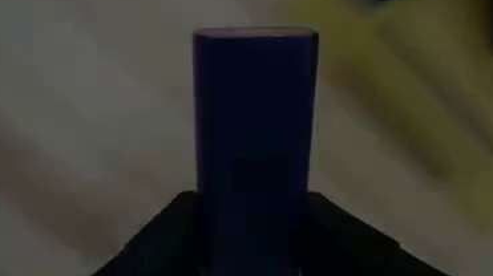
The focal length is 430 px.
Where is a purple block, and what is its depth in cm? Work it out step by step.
Position in the image: (255, 162)
Opposite edges: (197, 183), (307, 183)
Span in the image = 307 − 197 = 110 px
Actual span ≈ 2.3 cm
Depth = focal length × actual span ÷ span in the image = 430 × 2.3 ÷ 110 = 9.0 cm
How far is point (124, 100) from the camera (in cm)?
19.1
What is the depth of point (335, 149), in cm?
19.2
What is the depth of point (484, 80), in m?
0.193
